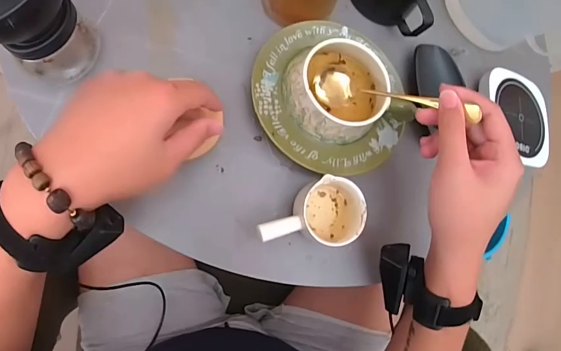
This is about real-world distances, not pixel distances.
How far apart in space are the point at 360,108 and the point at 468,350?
0.42 m

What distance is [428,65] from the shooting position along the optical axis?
1.397 feet

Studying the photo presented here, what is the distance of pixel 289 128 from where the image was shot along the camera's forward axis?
388 millimetres

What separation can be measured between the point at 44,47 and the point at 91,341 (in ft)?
1.35

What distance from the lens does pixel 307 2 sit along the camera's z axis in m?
0.40

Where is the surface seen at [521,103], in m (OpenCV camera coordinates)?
(0.321, -0.109, 0.447)

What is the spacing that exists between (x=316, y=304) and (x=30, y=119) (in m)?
0.47

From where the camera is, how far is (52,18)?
0.27 m

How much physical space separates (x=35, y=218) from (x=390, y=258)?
297mm

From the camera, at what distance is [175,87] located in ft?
0.89

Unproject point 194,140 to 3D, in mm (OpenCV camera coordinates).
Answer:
(-66, -28, 303)

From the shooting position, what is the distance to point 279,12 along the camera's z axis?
0.41 m

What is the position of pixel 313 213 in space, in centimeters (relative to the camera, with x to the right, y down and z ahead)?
(3.3, 3.6, 39.7)

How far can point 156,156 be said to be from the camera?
0.26 metres

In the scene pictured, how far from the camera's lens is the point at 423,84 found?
0.42 metres

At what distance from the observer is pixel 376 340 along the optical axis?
1.725 ft
